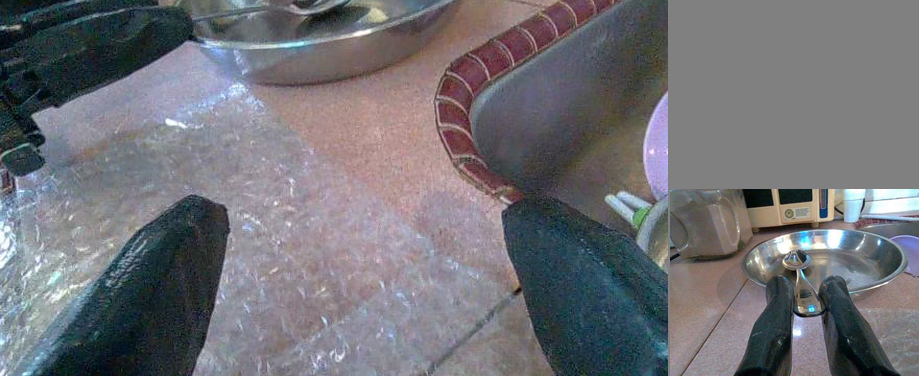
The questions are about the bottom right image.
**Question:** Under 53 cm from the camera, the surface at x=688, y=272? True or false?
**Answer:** true

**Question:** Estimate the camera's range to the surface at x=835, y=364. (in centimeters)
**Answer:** 6.7 cm

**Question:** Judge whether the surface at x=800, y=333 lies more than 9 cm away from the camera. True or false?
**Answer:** true

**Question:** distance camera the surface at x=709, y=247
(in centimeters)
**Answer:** 26.3 cm

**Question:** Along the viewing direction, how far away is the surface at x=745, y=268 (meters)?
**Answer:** 0.173 m

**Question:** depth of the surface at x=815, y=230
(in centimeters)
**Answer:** 25.6 cm

